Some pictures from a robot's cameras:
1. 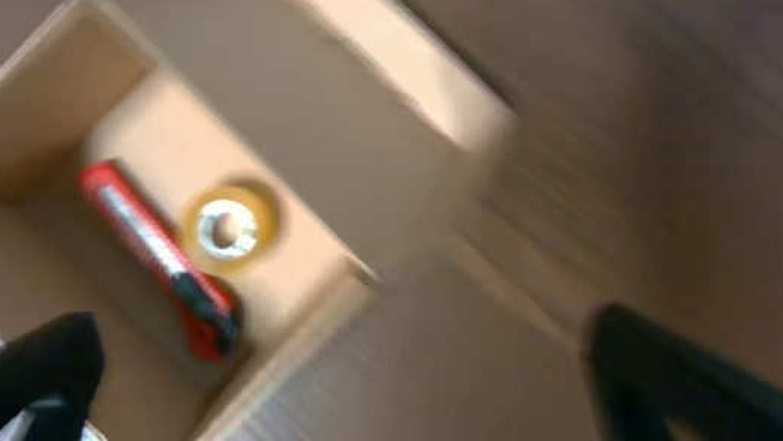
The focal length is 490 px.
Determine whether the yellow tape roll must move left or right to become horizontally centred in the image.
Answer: right
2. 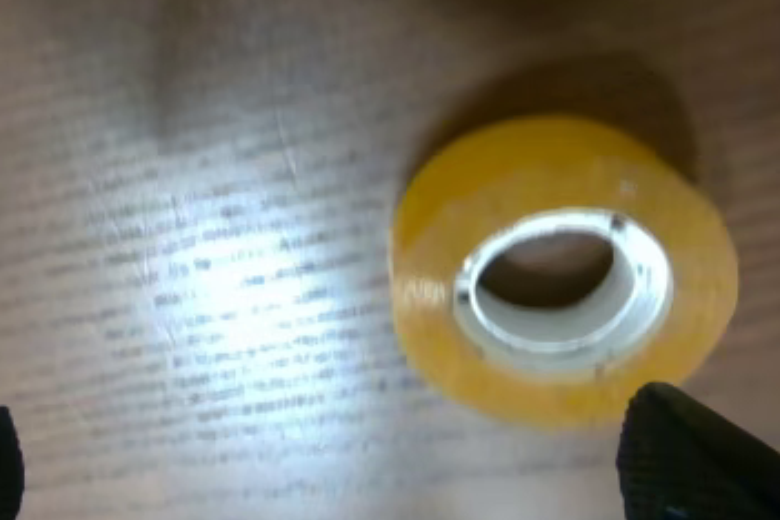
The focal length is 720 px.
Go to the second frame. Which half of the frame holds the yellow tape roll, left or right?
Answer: right
